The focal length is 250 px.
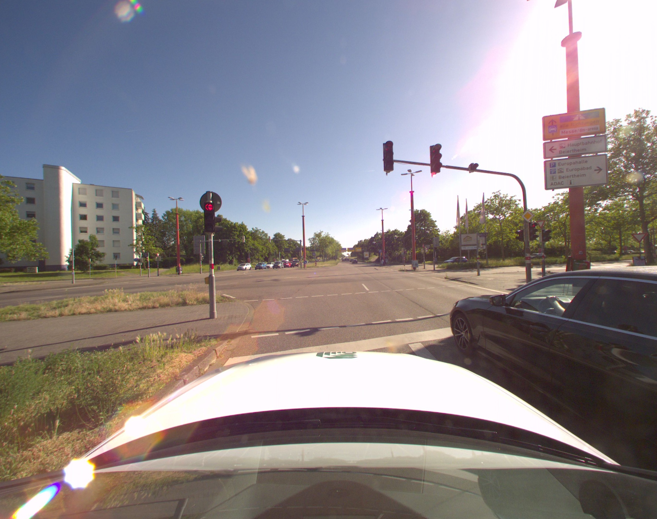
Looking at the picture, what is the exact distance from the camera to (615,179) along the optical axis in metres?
26.3

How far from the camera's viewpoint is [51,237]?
156ft

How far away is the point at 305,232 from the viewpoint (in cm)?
4837

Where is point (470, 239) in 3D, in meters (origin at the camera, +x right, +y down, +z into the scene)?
(19.07, -2.58, 34.19)

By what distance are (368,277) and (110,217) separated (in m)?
63.9

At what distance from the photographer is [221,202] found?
7055 mm

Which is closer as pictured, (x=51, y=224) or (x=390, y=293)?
(x=390, y=293)

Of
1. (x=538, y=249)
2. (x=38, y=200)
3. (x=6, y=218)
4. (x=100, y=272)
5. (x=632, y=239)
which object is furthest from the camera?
(x=538, y=249)

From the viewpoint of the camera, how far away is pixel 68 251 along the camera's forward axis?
49.6 metres

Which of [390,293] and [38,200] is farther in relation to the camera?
[38,200]

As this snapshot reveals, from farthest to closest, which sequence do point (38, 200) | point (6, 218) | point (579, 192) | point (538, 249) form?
point (538, 249)
point (38, 200)
point (6, 218)
point (579, 192)

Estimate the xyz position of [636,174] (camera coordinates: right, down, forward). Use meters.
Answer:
(26.73, -7.28, 21.69)

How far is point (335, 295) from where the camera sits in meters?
10.8

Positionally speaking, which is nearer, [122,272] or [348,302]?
[348,302]

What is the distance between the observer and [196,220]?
78.3m

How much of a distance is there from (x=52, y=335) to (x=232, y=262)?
218 ft

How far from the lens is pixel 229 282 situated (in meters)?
18.5

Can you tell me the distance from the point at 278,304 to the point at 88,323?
5199 mm

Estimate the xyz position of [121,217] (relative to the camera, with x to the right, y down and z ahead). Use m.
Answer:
(-48.21, -9.13, 56.03)

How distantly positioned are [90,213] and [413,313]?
72816mm

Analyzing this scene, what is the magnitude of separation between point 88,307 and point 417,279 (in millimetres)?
17334

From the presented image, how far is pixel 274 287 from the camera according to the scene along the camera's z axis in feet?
46.6

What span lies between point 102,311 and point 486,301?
11.2 m
